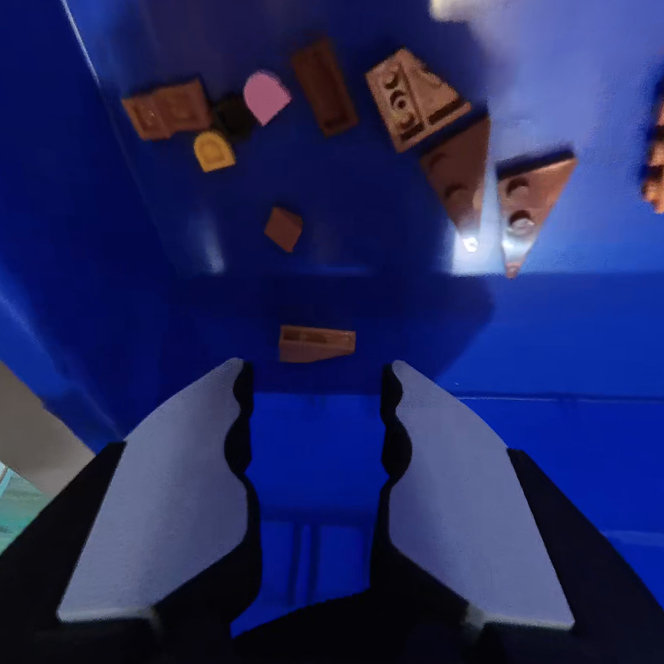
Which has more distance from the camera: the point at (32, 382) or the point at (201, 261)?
point at (201, 261)
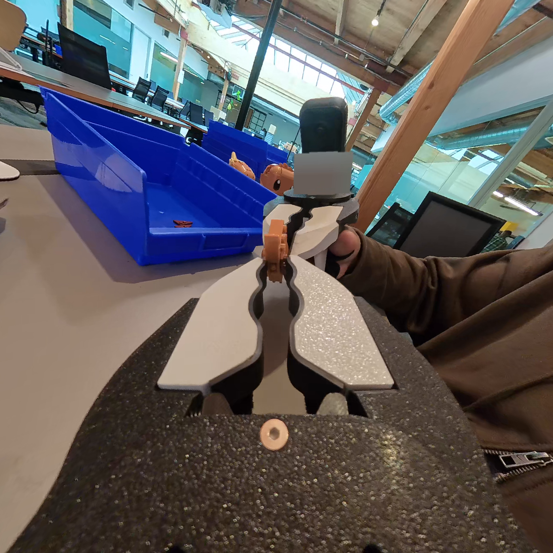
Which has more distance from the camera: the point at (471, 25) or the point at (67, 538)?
point at (471, 25)
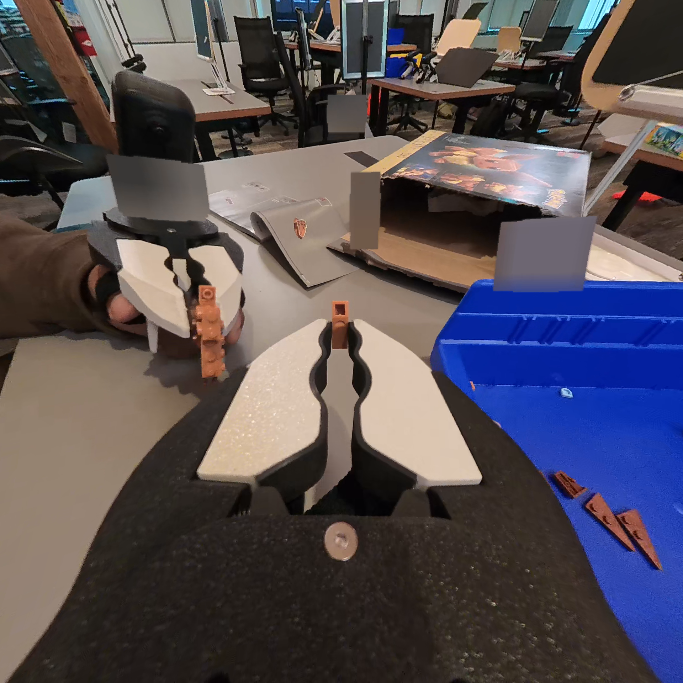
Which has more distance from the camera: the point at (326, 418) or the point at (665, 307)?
point at (665, 307)
